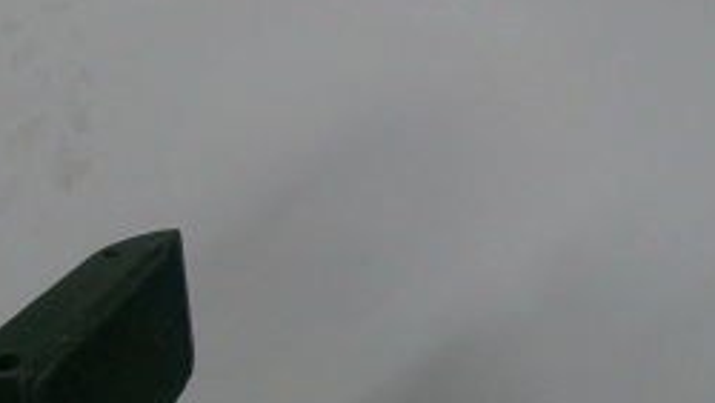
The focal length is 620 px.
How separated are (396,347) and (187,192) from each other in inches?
3.26

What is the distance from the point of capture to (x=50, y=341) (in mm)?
67

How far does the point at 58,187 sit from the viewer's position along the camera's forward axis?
0.674 ft

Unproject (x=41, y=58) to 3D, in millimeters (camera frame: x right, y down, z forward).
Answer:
(-119, -54, 243)

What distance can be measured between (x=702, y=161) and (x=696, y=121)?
0.045 feet

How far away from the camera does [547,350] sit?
0.144m

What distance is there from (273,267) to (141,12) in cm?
13.1

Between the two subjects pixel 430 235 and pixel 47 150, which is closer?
pixel 430 235

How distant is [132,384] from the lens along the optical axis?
0.080m

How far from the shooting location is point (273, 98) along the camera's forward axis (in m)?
0.207

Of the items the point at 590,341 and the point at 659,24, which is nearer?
the point at 590,341

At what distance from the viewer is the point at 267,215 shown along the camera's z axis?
18.2cm

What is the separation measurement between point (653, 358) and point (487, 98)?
0.089 m

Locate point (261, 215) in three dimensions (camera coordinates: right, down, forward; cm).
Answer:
(-2.8, 0.4, 18.3)

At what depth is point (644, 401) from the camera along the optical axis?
13.3cm

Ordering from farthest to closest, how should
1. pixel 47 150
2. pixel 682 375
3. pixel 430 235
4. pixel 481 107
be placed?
pixel 47 150 → pixel 481 107 → pixel 430 235 → pixel 682 375

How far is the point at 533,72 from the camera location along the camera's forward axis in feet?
0.623

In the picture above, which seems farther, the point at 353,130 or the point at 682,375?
the point at 353,130

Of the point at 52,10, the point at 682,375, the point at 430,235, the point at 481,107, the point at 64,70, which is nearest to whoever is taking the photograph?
the point at 682,375

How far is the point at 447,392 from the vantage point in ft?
0.472

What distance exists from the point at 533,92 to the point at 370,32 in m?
0.061

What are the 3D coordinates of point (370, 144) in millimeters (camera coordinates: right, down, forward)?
(4, -17, 188)

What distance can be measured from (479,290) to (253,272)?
0.203 feet
